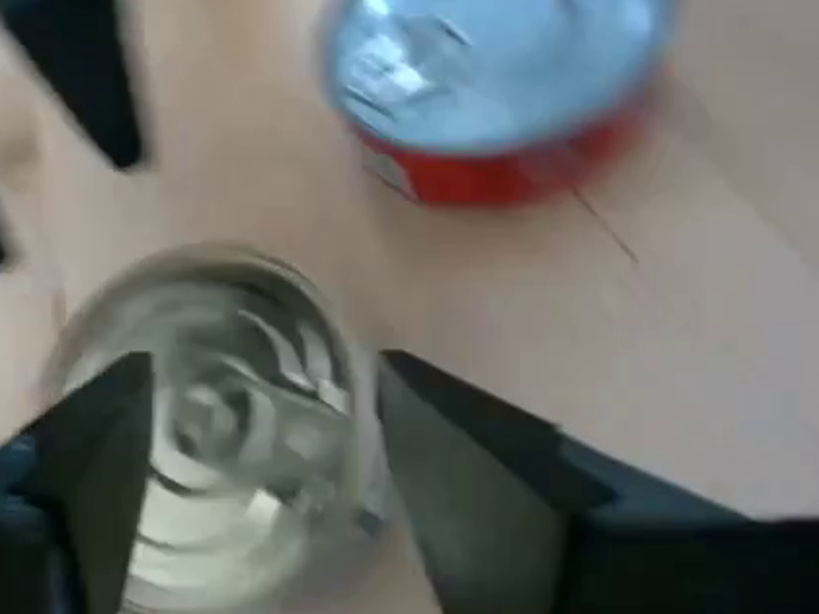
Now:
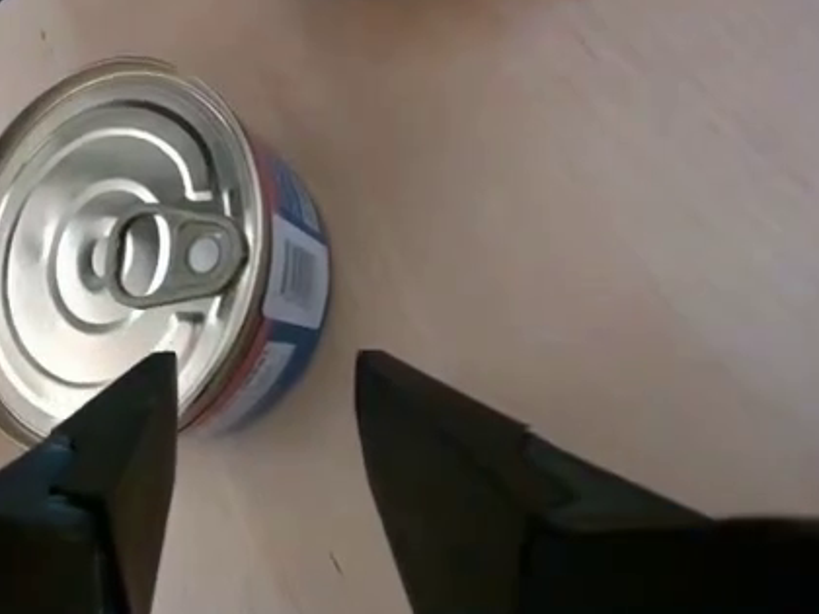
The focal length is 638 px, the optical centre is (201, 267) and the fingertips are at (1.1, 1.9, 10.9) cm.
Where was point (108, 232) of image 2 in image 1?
[205, 398]
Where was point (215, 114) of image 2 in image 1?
[323, 310]
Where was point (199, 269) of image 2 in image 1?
[298, 452]
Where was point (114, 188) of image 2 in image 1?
[207, 356]
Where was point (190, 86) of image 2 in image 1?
[300, 281]
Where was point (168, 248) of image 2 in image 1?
[268, 425]
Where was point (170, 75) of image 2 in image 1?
[282, 268]
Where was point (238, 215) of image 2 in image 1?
[339, 409]
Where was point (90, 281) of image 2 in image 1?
[178, 443]
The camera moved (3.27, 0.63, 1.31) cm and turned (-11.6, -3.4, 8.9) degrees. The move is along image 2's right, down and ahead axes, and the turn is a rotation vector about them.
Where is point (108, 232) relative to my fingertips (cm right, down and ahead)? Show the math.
Same point in image 1: (205, 398)
Lens distortion: small
Corrected for the turn = (205, 398) rotated by (11.6, 3.4, -8.9) degrees = (252, 263)
Disparity in x = 252 - 108 = 144 px
Pixels from centre = 252 - 201 = 51 px
Depth = (focal length × move right - pixels from centre × move ahead) / disparity = (638 × 3.27 - 51 × 1.31) / 144 = (2086.26 - 66.81) / 144 = 2019.45 / 144 = 14.0 cm
Right of the camera = (x - centre x) × depth / focal length = (108 - 201) × 14.0 / 638 = -2.0 cm
Down from the camera = (y - centre y) × depth / focal length = (232 - 267) × 14.0 / 638 = -0.8 cm
Offset = (right, down, depth) - fingertips = (-2.0, -0.8, 14.0) - (1.1, 1.9, 10.9) = (-3.1, -2.7, 3.1) cm
If I closed now, would that point be between the fingertips? no
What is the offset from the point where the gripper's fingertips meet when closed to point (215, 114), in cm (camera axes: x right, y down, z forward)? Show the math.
Same point in image 1: (323, 310)
Lens distortion: small
Corrected for the turn = (323, 310) rotated by (11.6, 3.4, -8.9) degrees = (359, 157)
Disparity in x = 359 - 215 = 144 px
Pixels from centre = 359 - 201 = 158 px
Depth = (focal length × move right - pixels from centre × move ahead) / disparity = (638 × 3.27 - 158 × 1.31) / 144 = (2086.26 - 206.98) / 144 = 1879.28 / 144 = 13.1 cm
Right of the camera = (x - centre x) × depth / focal length = (215 - 201) × 13.1 / 638 = 0.3 cm
Down from the camera = (y - centre y) × depth / focal length = (114 - 267) × 13.1 / 638 = -3.1 cm
Offset = (right, down, depth) - fingertips = (0.3, -3.1, 13.1) - (1.1, 1.9, 10.9) = (-0.8, -5.0, 2.2) cm
If I closed now, would that point be between the fingertips? no
